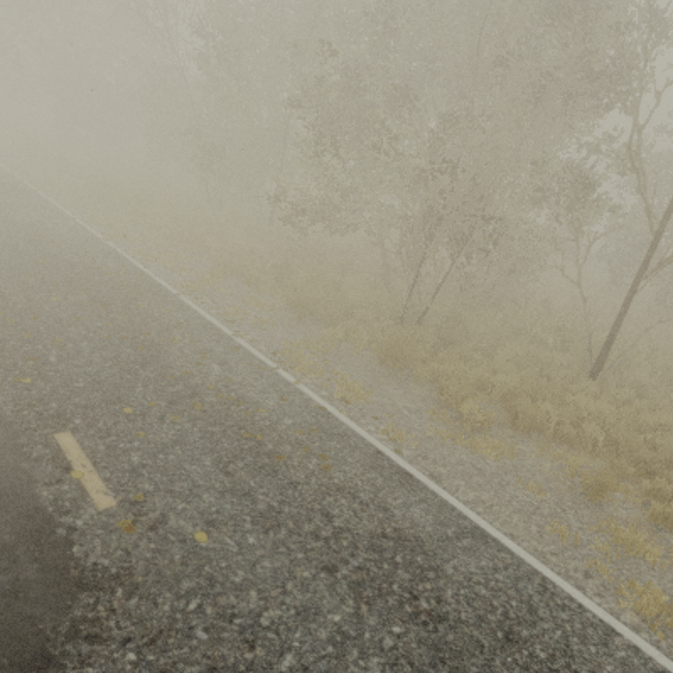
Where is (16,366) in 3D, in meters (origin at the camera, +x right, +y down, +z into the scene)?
(-4.31, 0.45, 7.72)

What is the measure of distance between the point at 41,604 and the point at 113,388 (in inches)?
145

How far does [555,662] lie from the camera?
176 inches

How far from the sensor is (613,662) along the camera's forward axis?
15.1 ft

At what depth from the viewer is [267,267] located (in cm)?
1614

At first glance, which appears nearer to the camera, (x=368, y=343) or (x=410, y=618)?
(x=410, y=618)

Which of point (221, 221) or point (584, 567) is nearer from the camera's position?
point (584, 567)

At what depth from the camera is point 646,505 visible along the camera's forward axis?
25.0 ft

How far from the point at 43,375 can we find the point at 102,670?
15.7 feet

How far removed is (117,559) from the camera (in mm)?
4804

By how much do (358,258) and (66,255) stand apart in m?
9.85

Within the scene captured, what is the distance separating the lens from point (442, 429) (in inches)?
345

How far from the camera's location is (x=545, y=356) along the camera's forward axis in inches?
487

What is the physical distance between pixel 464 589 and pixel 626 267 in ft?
77.8

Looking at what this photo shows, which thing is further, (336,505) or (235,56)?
(235,56)

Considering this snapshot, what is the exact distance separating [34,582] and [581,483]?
7080 mm

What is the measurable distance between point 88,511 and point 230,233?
14915 mm

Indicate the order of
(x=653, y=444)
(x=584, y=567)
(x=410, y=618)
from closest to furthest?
(x=410, y=618), (x=584, y=567), (x=653, y=444)

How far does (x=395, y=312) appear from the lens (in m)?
14.2

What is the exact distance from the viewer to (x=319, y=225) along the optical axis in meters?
22.6

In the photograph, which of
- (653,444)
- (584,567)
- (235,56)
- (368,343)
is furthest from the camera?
(235,56)

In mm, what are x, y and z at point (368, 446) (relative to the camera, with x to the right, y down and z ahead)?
(482, 1578, 7536)

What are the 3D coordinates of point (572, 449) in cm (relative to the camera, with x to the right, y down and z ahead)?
(416, 200, 902)
